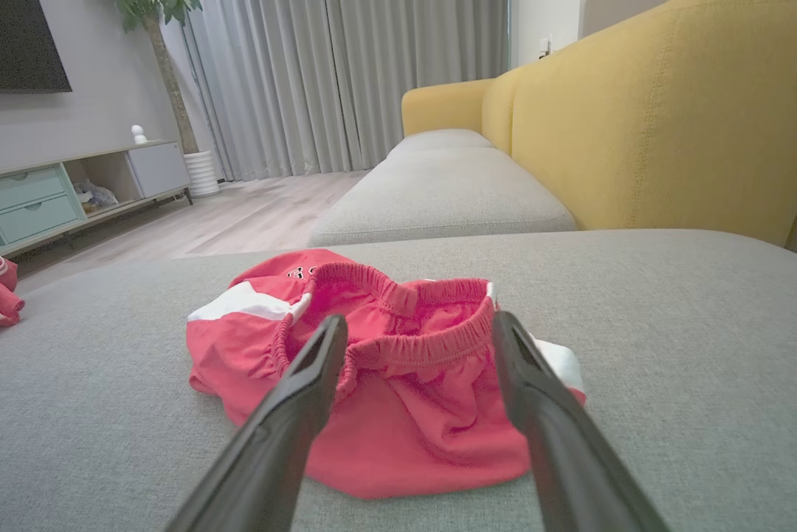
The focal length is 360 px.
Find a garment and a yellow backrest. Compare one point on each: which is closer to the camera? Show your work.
Garment: at (418, 438), depth ≈ 19.8 cm
Yellow backrest: at (670, 115), depth ≈ 53.8 cm
Compare the depths: 19.8 < 53.8
Answer: garment
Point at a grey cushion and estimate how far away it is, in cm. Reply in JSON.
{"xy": [726, 337], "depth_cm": 26.1}
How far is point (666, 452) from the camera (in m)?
0.192
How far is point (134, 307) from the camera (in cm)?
38.6
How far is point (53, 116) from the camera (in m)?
2.157
